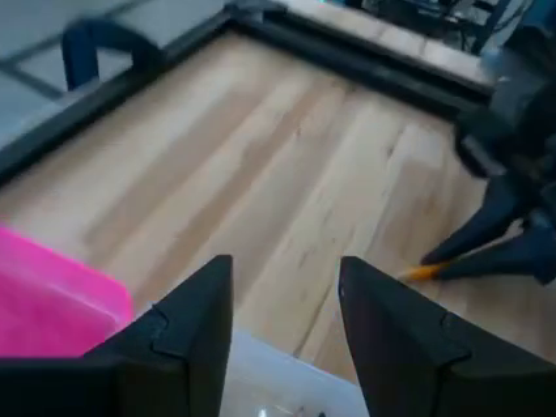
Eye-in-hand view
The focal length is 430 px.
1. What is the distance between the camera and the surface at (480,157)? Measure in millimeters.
329 mm
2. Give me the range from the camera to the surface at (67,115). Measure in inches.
13.2 in
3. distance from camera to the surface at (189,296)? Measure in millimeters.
80 mm
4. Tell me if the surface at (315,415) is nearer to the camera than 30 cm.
Yes
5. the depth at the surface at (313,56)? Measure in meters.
0.493 m
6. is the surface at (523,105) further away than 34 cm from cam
Yes
